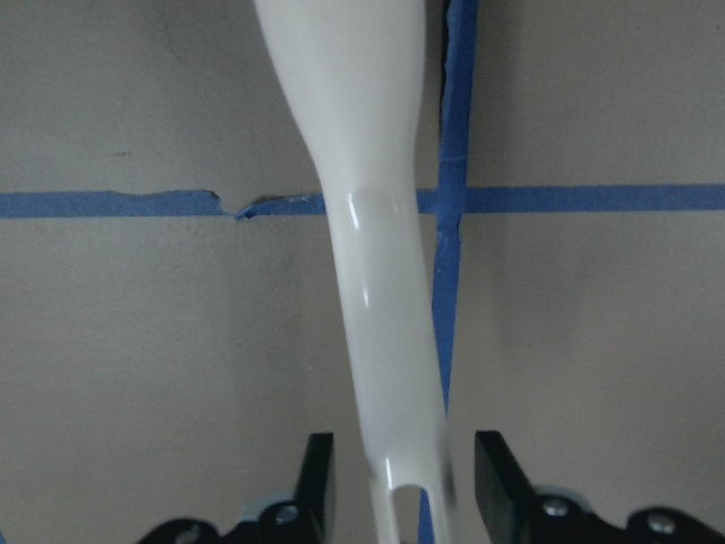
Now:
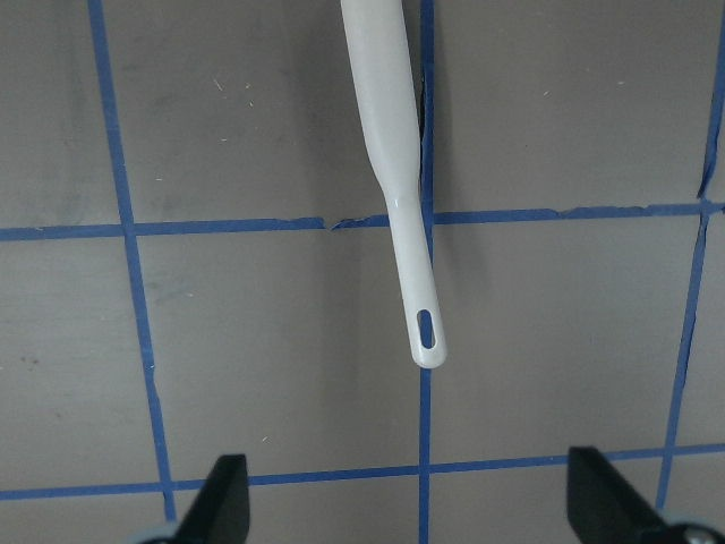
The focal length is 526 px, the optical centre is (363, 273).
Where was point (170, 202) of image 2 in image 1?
out of view
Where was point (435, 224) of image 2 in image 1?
[467, 213]
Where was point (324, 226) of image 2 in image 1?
[221, 209]
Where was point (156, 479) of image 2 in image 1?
out of view
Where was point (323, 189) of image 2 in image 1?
[209, 130]
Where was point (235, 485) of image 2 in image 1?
on the gripper
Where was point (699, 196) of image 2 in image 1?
out of view
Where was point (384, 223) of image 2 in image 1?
hidden
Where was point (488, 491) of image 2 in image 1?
out of view
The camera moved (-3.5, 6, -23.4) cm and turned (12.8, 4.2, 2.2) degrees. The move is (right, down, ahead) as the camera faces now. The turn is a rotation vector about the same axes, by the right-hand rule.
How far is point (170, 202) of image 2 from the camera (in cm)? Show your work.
Match in image 1: out of view, so can't triangulate
Depth by eye ≈ 41.0 cm
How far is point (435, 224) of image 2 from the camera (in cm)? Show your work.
Match in image 1: (467, 213)
Lens distortion: small
Without the rotation = (467, 213) rotated by (-12.8, -4.2, -2.2) degrees = (427, 328)
Parallax in y = 328 - 224 = 104 px
Pixels from centre = 328 - 273 = 55 px
Depth = (focal length · move down - pixels from centre · move ahead) / parallax = (526 · 6 - 55 · (-23.4)) / 104 = (3156 - (-1287)) / 104 = 4443 / 104 = 42.7 cm
